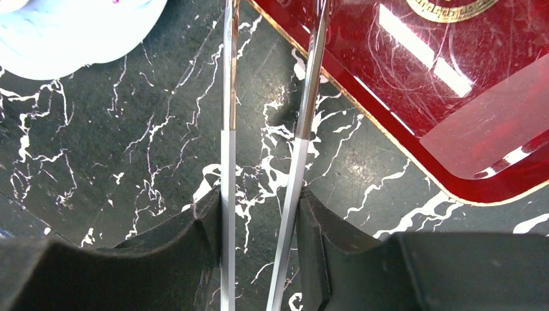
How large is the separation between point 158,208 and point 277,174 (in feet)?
0.41

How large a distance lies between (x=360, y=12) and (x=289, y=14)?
4.1cm

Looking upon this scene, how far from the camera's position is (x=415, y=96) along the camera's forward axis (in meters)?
0.17

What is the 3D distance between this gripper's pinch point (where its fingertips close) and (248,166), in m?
0.07

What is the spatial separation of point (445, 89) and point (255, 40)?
11.9 cm

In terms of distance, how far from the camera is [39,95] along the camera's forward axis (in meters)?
0.24

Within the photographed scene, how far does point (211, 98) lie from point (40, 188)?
9.03 inches

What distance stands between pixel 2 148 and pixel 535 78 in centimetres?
43.3

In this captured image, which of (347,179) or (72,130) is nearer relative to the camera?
(347,179)

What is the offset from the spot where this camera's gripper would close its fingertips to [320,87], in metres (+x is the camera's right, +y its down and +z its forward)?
(0.037, -0.064, 0.032)

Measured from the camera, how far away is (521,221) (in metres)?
0.19

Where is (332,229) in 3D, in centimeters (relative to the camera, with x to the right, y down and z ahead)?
(1.7, 2.2, 8.5)

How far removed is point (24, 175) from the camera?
287 millimetres

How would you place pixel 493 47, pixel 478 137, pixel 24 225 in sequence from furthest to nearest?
1. pixel 24 225
2. pixel 478 137
3. pixel 493 47

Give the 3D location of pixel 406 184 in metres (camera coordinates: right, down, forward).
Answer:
(0.092, 0.018, 0.196)

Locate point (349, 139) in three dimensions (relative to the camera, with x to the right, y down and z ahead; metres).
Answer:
(0.051, -0.013, 0.192)

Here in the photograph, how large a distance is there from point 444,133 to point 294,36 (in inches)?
4.34

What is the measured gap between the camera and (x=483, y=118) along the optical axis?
165mm

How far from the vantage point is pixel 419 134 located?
0.581 ft

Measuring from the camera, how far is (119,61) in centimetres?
20.7

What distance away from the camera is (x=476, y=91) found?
160 mm

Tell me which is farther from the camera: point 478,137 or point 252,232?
point 252,232

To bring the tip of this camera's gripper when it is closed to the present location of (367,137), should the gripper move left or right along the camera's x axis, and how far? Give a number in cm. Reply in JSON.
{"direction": "right", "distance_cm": 7.0}

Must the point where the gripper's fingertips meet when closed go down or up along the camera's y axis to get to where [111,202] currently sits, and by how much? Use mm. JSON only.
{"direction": "down", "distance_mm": 26}

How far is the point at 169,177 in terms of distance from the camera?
0.24m

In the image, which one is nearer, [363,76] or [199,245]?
[199,245]

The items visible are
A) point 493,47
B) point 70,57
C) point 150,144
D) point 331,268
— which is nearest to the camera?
point 331,268
